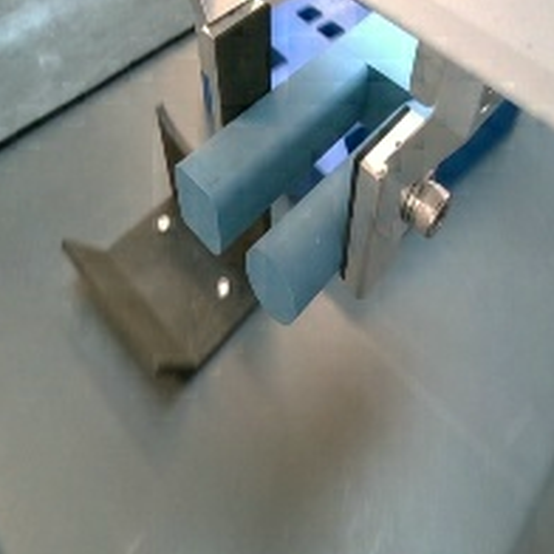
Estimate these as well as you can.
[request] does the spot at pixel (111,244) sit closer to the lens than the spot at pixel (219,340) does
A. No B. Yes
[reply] A. No
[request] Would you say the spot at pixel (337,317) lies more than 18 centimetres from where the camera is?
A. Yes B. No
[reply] A. Yes
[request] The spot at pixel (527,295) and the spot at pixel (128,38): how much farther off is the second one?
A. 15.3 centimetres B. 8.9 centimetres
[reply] A. 15.3 centimetres
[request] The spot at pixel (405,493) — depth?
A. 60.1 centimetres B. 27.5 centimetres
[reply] B. 27.5 centimetres
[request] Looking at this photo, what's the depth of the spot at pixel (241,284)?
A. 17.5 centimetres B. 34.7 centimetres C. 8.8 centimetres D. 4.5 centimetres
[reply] B. 34.7 centimetres
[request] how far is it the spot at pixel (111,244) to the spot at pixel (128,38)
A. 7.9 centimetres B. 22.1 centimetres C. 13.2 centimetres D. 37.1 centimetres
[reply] B. 22.1 centimetres
